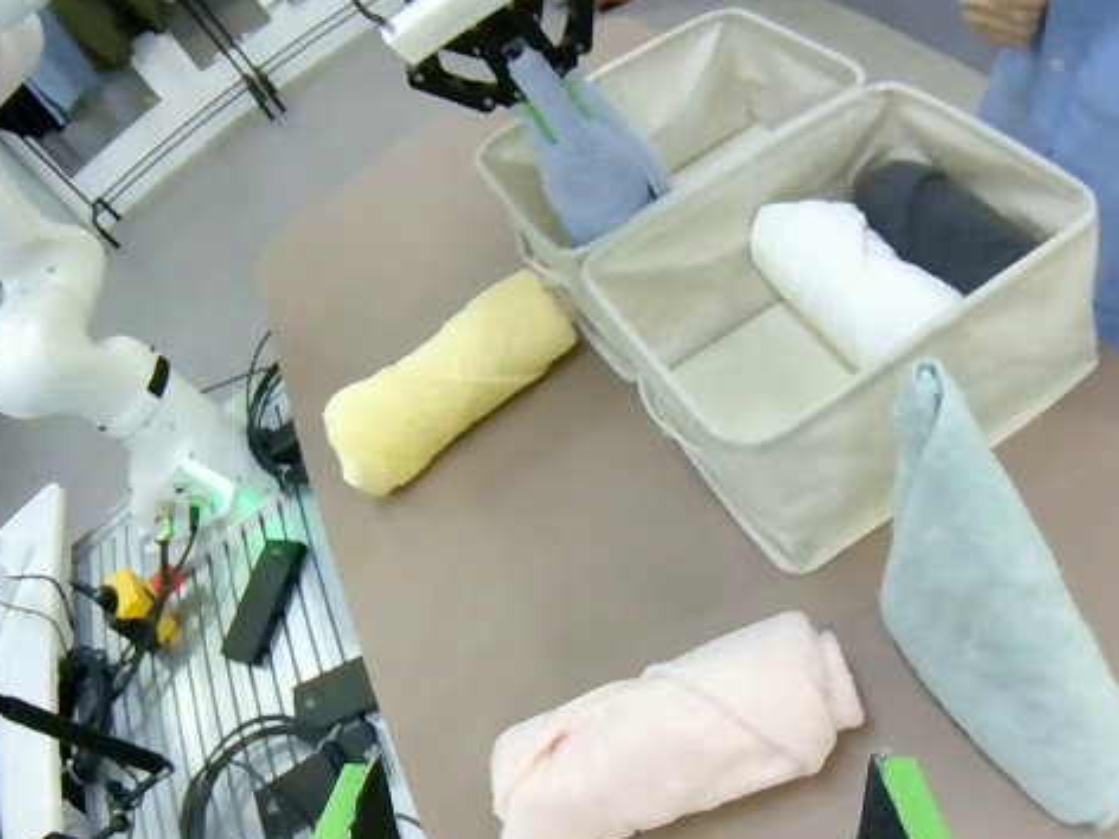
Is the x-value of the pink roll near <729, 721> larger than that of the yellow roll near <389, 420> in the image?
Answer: yes
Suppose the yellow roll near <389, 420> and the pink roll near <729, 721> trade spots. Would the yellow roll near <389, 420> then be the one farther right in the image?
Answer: yes
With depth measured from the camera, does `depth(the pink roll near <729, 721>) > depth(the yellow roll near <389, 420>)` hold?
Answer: no
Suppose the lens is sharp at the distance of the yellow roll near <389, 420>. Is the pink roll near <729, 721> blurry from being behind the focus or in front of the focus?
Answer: in front of the focus
